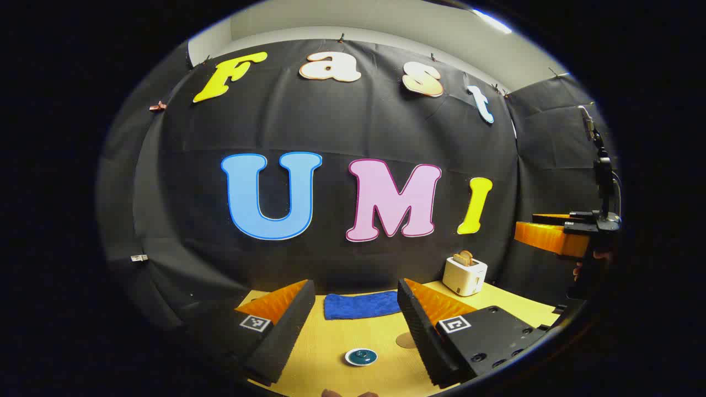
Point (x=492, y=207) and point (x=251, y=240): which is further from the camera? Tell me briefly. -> The farther one is point (x=492, y=207).
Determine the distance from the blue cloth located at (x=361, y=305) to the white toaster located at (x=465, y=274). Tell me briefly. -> That's roughly 17.6 inches.
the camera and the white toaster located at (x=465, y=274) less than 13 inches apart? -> nope
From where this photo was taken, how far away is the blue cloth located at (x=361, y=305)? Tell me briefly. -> 23.9 inches or so.
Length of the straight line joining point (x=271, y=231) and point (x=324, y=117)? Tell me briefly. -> Straight line: 17.8 inches.
